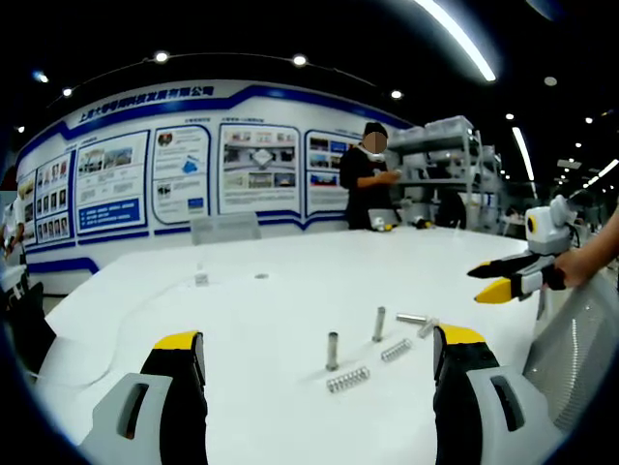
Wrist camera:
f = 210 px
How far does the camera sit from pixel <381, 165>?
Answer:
159.6 cm.
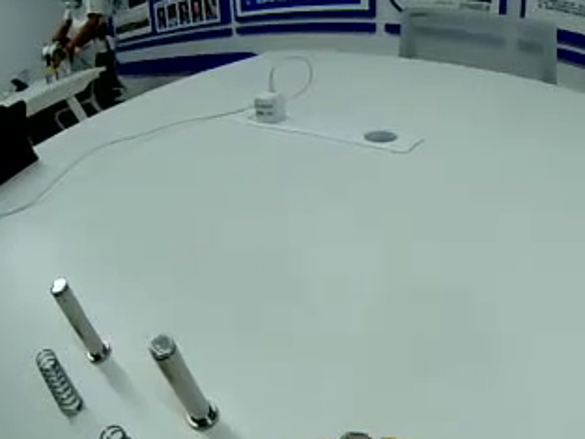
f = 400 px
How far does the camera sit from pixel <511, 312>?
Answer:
20.9 cm.
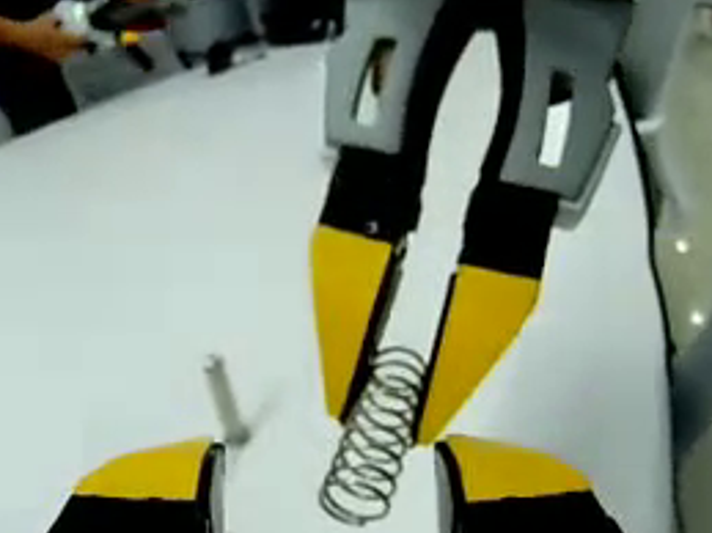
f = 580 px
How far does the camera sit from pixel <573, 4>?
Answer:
14.0 cm.
